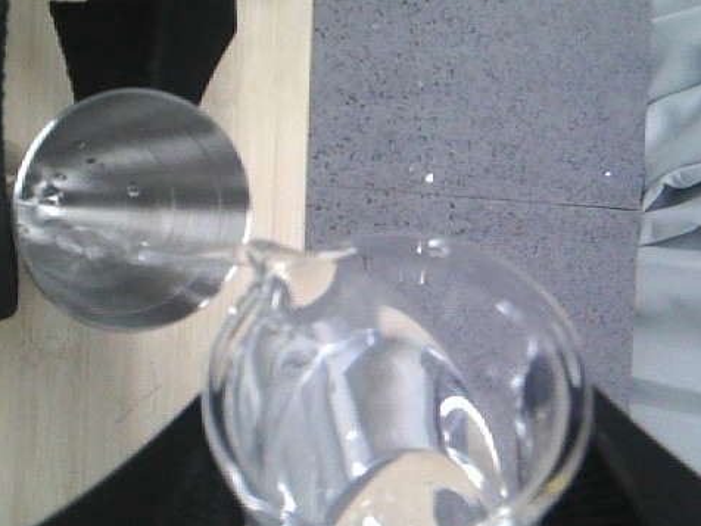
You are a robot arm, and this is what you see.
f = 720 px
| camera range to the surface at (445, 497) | 12.5 cm |
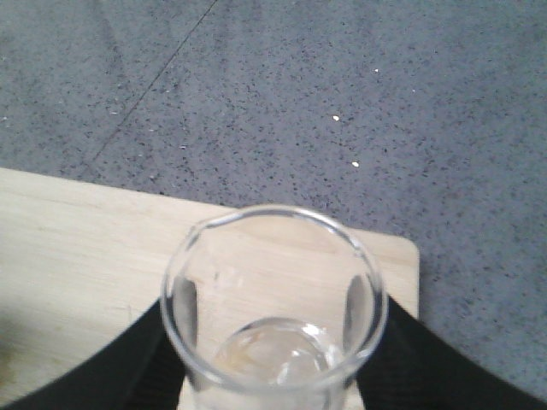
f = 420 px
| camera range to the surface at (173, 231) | 22.2 cm |
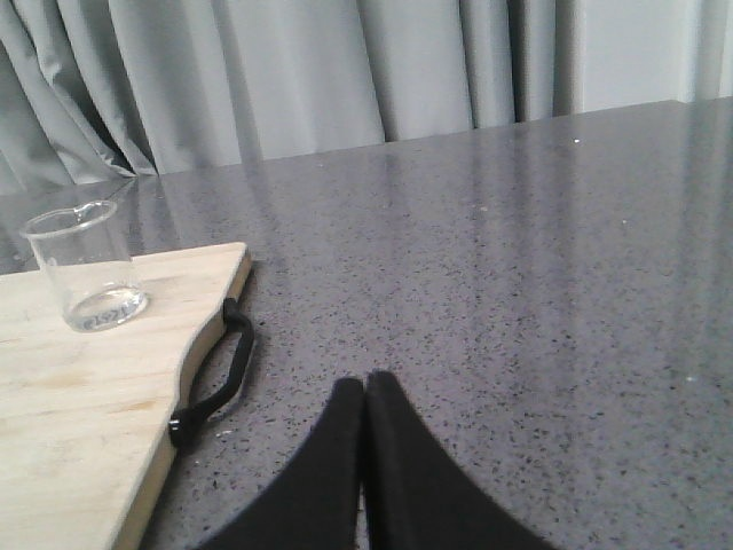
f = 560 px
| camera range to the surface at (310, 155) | 70.3 cm |
